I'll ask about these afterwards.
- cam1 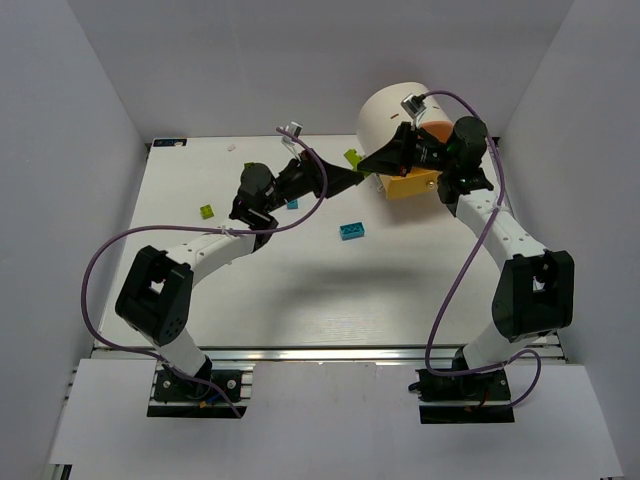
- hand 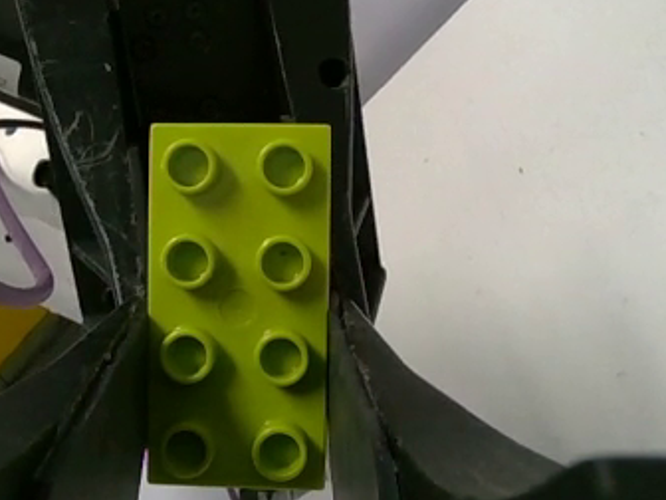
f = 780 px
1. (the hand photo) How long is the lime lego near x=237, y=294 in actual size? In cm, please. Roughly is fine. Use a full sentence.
The estimated length of the lime lego near x=237, y=294 is 6 centimetres.
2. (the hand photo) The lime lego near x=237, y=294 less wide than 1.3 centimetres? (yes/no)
no
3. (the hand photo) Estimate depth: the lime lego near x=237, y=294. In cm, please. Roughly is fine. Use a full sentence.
The camera's distance to the lime lego near x=237, y=294 comes out to 14 centimetres.
